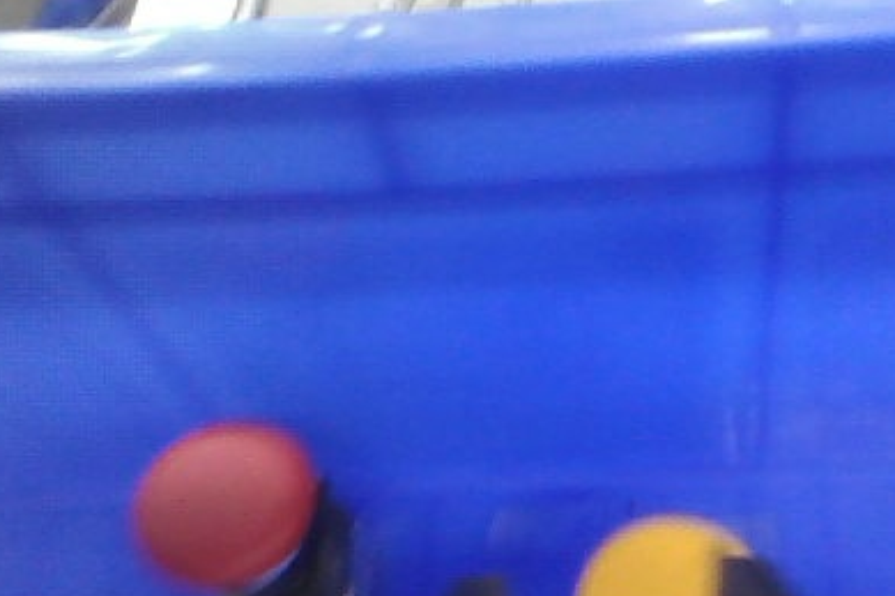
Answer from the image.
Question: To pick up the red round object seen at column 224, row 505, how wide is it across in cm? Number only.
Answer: 3.7

